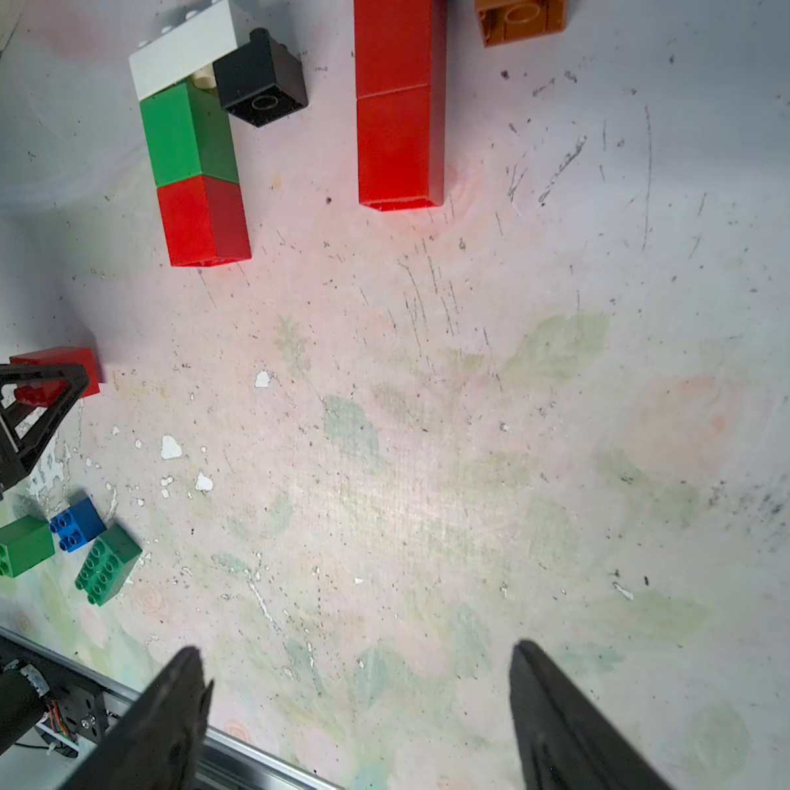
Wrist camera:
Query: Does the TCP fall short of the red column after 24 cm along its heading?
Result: No.
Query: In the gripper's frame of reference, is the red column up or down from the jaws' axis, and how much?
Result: Up 11.1 cm.
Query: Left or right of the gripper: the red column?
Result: Right.
